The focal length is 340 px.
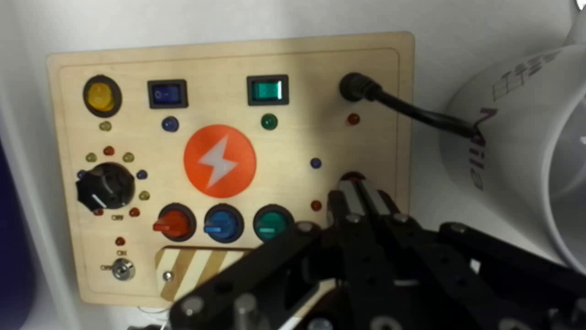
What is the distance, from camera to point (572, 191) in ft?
0.553

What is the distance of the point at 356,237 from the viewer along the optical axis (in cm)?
11.4

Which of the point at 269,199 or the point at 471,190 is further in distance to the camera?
the point at 269,199

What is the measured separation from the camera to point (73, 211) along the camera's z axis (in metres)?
0.199

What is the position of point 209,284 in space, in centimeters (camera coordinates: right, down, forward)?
(-2.3, 3.2, 9.2)

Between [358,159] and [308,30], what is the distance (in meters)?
0.076

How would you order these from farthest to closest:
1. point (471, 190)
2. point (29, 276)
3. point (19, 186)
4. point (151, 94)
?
point (29, 276) > point (19, 186) > point (151, 94) > point (471, 190)

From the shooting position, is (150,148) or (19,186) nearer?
(150,148)

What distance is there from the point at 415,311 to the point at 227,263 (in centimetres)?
12.5

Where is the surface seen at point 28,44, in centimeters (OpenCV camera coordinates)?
(-16.4, -7.5, 20.8)

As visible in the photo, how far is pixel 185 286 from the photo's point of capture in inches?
7.57

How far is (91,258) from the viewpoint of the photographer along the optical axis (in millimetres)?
202

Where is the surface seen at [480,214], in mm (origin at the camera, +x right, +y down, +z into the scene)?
(105, 27, 188)

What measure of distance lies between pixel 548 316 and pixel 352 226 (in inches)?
2.45

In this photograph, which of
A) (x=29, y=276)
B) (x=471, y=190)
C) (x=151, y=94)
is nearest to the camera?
(x=471, y=190)

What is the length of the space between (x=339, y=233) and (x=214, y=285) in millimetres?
50

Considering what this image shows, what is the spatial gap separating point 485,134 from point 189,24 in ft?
0.531

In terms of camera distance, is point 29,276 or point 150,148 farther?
point 29,276

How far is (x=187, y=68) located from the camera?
0.563 ft

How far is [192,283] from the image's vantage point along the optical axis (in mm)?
192

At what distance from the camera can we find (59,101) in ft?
0.612

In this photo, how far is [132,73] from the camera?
6.95 inches

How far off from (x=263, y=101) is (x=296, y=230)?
0.248 ft
